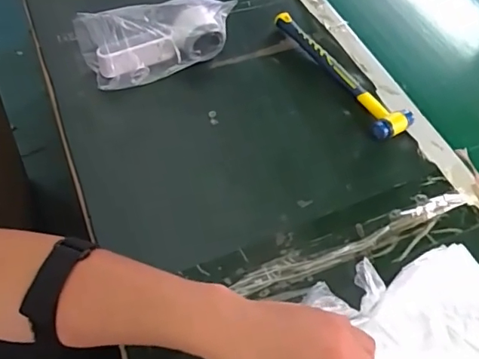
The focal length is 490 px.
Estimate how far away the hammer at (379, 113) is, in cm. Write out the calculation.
Opposite edges: (274, 23), (407, 130)
Physical size parallel to the image plane ~ 23.4 cm
Apparent size = sqrt((407 - 274)**2 + (130 - 23)**2) = 171 px
Distance from the camera = focal length * physical size / apparent size = 490 * 23.4 / 171 = 67.1 cm
